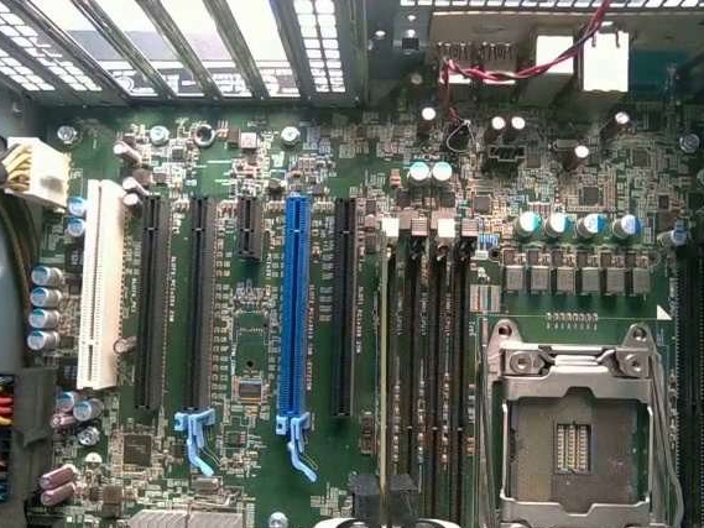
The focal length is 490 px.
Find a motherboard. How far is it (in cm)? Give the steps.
Position in the image: (306, 314)
Opposite edges: (32, 344), (675, 341)
Apparent size = sqrt((675 - 32)^2 + (344 - 341)^2) = 643 px
Physical size ≈ 27.1 cm
Depth = focal length * physical size / apparent size = 490 * 27.1 / 643 = 20.7 cm
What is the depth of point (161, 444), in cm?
20.8
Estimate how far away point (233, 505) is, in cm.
20.5
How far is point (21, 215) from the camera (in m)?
0.20
